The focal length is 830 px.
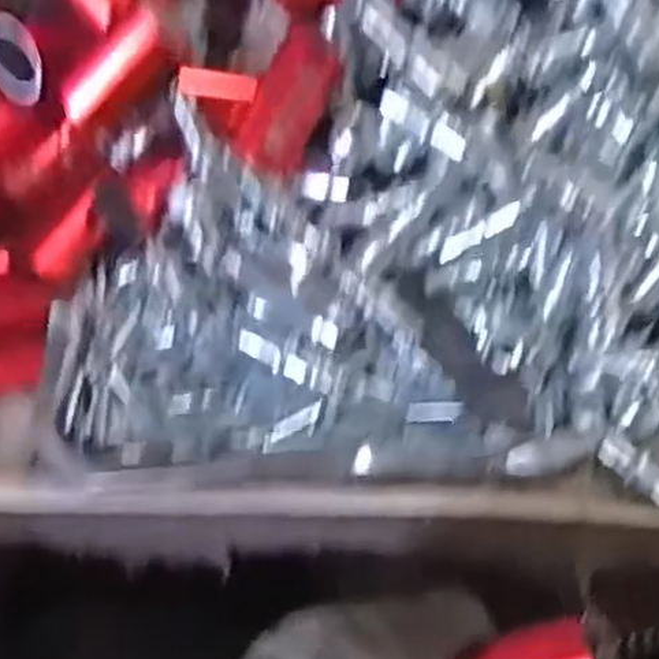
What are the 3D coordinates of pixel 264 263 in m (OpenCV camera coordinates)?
(-0.028, -0.029, 0.396)

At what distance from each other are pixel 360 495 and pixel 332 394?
0.158 feet

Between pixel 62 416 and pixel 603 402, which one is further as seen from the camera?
pixel 62 416

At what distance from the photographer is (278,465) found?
1.265ft

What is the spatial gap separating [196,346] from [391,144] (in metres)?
0.132

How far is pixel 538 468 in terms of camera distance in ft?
1.174

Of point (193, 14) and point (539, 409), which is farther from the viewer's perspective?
point (193, 14)

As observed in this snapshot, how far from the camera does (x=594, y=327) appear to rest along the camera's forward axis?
355 millimetres

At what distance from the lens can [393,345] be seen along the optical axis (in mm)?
396

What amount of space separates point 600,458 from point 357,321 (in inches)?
5.04

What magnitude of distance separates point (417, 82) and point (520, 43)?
0.052 m

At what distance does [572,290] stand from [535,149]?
0.062 meters

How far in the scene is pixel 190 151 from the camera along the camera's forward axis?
1.314 ft

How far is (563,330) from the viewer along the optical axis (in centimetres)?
36.9

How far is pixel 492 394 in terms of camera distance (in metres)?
0.375

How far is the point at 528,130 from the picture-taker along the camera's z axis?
14.50 inches

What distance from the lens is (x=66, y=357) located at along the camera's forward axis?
1.355 feet

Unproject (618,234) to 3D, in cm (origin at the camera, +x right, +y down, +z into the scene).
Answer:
(12.5, -4.1, 35.3)

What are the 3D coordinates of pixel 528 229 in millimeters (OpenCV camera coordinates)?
(87, -43, 359)

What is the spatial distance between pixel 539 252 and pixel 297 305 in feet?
0.375
